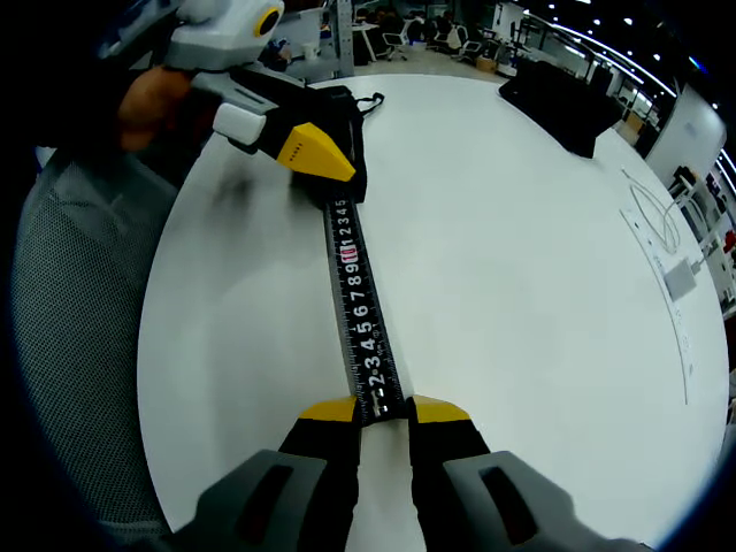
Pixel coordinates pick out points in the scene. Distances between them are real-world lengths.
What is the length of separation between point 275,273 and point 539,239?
213 millimetres

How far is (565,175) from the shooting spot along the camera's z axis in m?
0.221

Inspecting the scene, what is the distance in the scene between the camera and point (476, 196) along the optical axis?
194mm

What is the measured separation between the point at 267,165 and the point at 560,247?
302mm

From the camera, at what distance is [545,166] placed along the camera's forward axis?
22.6 cm

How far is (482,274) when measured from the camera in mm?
159

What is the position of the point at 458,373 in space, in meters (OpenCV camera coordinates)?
(0.047, 0.053, 0.130)

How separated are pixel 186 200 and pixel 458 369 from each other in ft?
1.052

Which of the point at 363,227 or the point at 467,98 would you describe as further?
the point at 467,98

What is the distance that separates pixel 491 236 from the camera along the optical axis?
0.173 metres

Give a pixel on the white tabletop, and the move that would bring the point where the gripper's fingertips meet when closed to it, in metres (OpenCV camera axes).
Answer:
(518, 230), offset (0.113, -0.105, 0.051)

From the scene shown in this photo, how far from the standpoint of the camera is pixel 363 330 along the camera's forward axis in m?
0.129

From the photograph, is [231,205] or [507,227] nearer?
[507,227]

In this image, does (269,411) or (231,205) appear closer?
(269,411)

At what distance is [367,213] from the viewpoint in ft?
0.605

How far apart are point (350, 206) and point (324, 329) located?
8.9 cm

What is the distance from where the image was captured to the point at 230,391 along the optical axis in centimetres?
12.4

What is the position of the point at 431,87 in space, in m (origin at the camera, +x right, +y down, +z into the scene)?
(0.100, -0.356, 0.334)
